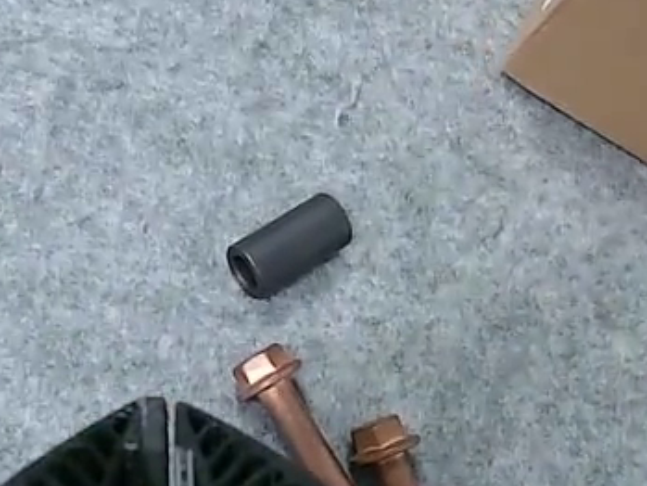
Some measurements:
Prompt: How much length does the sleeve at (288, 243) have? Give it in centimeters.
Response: I'd say 3.7 centimeters.

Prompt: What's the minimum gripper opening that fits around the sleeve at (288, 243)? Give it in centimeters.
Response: Just about 1.8 centimeters.

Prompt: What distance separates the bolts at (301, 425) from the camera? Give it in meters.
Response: 0.216 meters.

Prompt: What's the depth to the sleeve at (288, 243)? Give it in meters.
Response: Roughly 0.233 meters from the viewpoint.

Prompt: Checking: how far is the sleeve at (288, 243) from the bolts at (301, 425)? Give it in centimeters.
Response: Roughly 5.1 centimeters.

